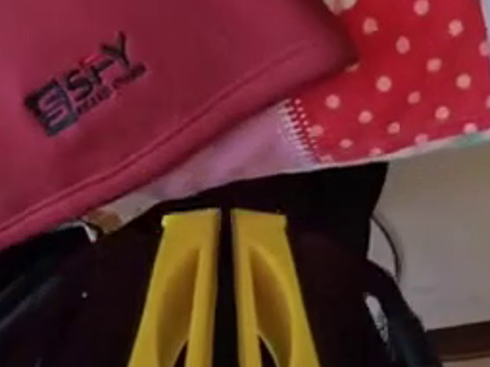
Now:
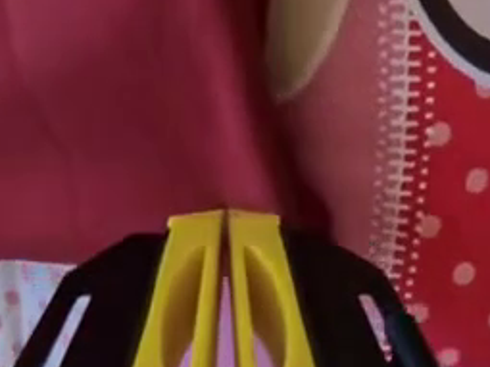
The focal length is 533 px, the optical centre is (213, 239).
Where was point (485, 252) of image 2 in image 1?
out of view
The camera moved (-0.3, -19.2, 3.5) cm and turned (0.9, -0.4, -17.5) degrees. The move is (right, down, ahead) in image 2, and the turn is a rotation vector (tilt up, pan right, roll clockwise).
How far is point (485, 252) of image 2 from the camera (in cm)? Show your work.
Match in image 1: out of view, so can't triangulate
Depth by eye ≈ 13.4 cm
